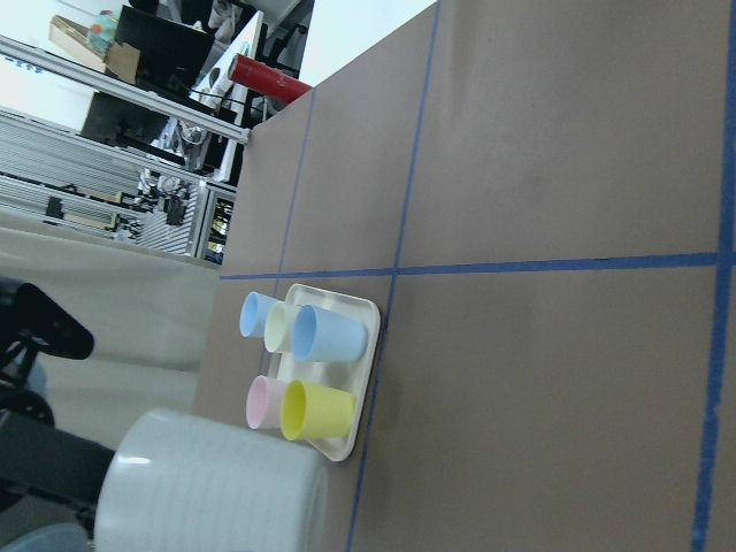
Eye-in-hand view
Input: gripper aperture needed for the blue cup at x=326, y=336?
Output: 6.4 cm
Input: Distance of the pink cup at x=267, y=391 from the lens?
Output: 75.1 cm
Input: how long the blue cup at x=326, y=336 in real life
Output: 10.2 cm
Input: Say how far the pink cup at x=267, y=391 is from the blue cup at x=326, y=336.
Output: 14.7 cm
